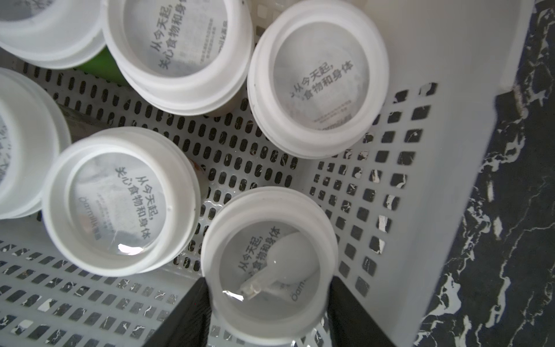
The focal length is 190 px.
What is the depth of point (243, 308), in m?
0.095
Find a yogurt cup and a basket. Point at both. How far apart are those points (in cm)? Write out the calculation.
Yogurt cup: pixel (318, 71), depth ≈ 10.1 cm
Basket: pixel (390, 190), depth ≈ 9.5 cm
Offset across the image ≈ 6.6 cm
Depth offset = 10.1 − 9.5 = 0.6 cm
Total distance = √(offset across the image² + depth offset²) = √(6.6² + 0.6²) = 6.6 cm
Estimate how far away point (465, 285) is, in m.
0.197
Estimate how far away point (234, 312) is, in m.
0.092
